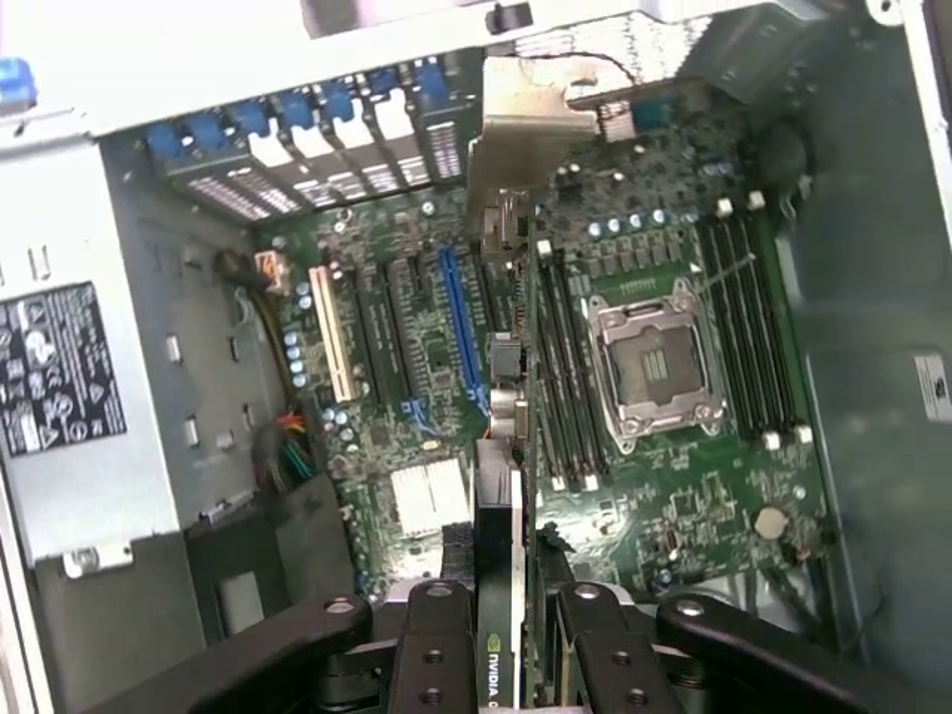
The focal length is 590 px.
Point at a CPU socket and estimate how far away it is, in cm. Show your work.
Pixel: (659, 383)
Opposite edges: (642, 302), (668, 429)
Size in pixels = √((668 - 642)² + (429 - 302)²) = 130 px
Physical size ≈ 8.2 cm
Depth = focal length × physical size / size in pixels = 590 × 8.2 / 130 = 37.2 cm
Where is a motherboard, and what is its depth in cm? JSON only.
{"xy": [679, 467], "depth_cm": 37.5}
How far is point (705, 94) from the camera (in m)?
0.347
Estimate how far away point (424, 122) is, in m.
0.278
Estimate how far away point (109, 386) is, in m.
0.237
